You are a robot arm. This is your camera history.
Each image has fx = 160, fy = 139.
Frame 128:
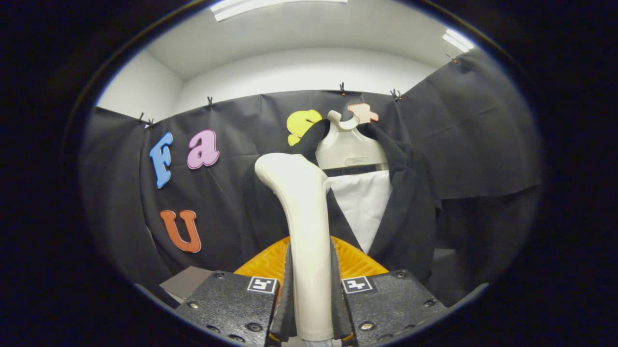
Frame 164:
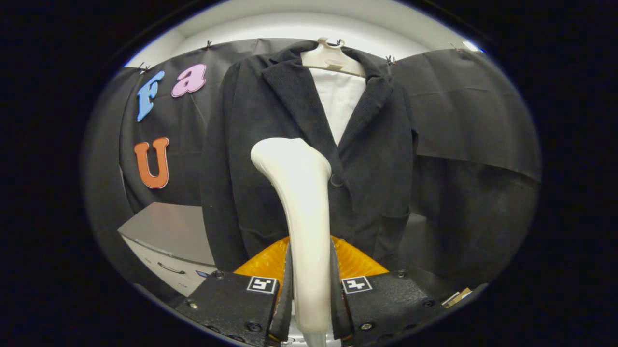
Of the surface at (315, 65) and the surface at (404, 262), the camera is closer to the surface at (315, 65).
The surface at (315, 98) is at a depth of 203 mm.
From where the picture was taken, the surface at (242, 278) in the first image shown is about 61 mm away.
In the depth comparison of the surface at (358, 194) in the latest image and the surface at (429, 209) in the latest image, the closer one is the surface at (358, 194) in the latest image.
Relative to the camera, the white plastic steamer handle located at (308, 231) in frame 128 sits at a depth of 115 mm.
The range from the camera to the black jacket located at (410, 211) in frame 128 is 233 mm.
